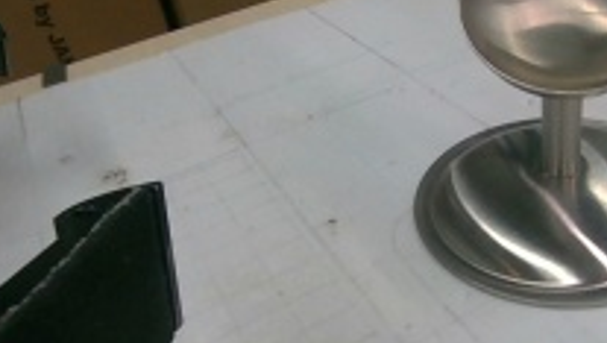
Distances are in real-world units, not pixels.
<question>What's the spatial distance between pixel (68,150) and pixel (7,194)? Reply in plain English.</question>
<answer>I'd say 5.0 cm.</answer>
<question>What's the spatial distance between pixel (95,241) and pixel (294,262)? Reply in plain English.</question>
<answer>I'd say 24.2 cm.</answer>
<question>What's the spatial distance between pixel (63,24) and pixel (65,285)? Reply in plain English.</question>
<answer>I'd say 192.9 cm.</answer>
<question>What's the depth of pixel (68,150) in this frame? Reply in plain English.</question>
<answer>Around 46.4 cm.</answer>
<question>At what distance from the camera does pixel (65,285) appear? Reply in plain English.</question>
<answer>Maybe 7.2 cm.</answer>
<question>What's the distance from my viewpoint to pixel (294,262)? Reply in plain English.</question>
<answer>Looks like 31.7 cm.</answer>
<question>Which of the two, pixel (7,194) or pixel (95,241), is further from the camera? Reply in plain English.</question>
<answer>Pixel (7,194) is further away.</answer>
